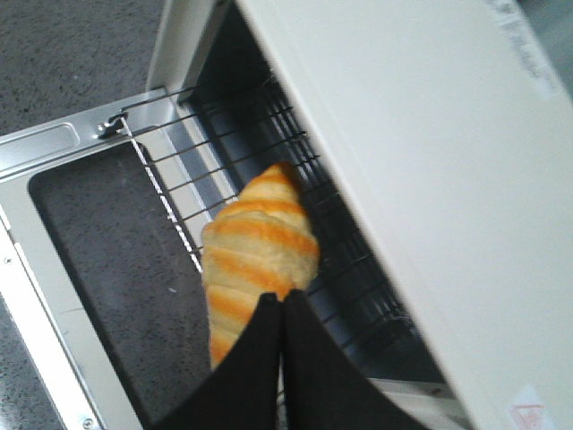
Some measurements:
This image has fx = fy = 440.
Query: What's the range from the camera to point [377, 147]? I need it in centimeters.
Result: ~23.1 cm.
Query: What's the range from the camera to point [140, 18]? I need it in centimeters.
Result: ~42.4 cm.
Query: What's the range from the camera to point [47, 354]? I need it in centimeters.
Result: ~28.8 cm.
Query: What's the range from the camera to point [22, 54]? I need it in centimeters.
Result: ~36.6 cm.
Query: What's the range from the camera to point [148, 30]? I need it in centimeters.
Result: ~42.3 cm.
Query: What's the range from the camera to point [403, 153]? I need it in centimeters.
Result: ~23.7 cm.
